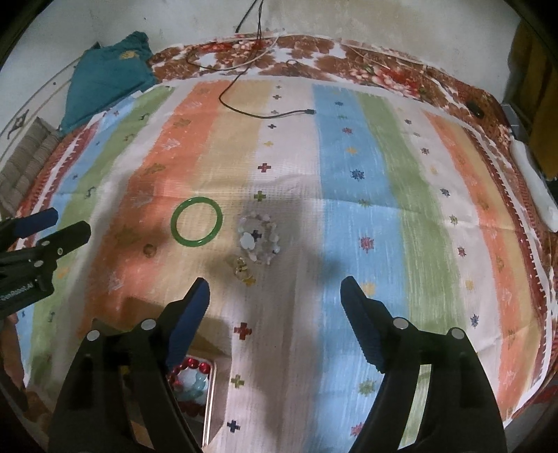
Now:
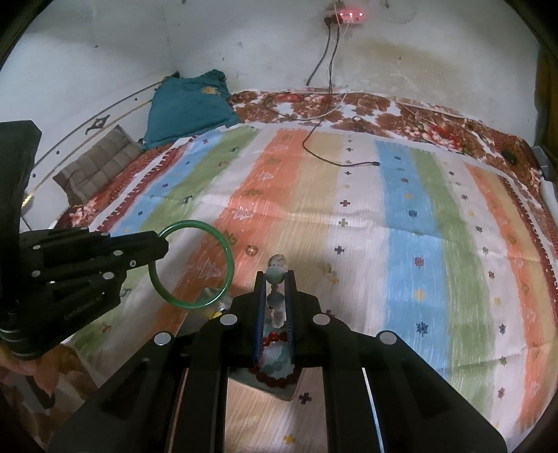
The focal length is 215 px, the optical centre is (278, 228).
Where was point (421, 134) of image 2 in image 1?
[370, 78]
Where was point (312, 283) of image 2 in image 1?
[221, 286]
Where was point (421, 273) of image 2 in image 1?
[370, 259]
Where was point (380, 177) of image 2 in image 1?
[314, 128]
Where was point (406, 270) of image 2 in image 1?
[349, 256]
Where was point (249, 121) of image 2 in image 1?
[167, 80]
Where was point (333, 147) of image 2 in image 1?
[257, 97]
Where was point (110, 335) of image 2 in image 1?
[53, 365]
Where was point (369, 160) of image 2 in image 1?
[302, 107]
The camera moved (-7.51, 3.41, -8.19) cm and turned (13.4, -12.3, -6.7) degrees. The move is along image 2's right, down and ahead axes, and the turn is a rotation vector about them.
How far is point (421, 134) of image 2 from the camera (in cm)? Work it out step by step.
Same point in image 1: (370, 78)
Lens distortion: too large to triangulate
Depth by eye ≈ 61.2 cm
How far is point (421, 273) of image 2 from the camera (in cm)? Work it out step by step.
Same point in image 1: (370, 259)
Lens distortion: too large to triangulate
Depth by eye ≈ 28.1 cm
